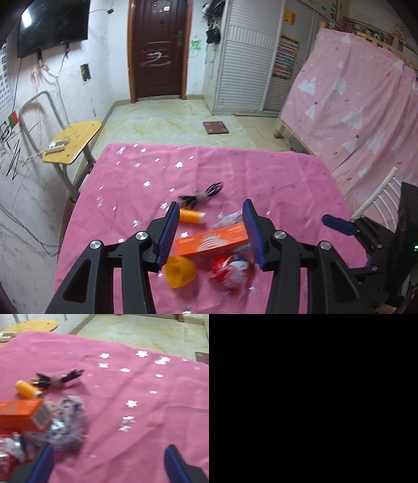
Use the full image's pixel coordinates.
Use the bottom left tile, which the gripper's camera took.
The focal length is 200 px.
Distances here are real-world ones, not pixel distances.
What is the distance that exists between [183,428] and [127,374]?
11.6 centimetres

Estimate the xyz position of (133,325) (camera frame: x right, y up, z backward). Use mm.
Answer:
(335, 878, -2271)

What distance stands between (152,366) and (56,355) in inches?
6.55

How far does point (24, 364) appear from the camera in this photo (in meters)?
0.333

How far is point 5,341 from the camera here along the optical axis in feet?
3.033

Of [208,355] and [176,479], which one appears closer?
[176,479]

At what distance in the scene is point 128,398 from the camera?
0.249 metres

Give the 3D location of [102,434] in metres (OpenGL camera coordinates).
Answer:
(-0.002, -0.039, -0.211)

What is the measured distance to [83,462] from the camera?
18.6 cm

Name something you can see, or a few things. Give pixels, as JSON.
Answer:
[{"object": "orange thread spool", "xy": [27, 388]}]

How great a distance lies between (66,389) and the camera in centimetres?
27.3

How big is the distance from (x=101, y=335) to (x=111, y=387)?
196.1cm

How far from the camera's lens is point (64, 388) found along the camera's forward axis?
0.900 ft

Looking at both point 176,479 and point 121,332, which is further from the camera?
point 121,332

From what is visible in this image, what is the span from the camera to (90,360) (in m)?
0.318

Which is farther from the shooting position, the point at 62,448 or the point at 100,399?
the point at 100,399

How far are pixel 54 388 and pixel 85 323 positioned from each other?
7.586 ft

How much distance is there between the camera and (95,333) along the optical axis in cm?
218.2
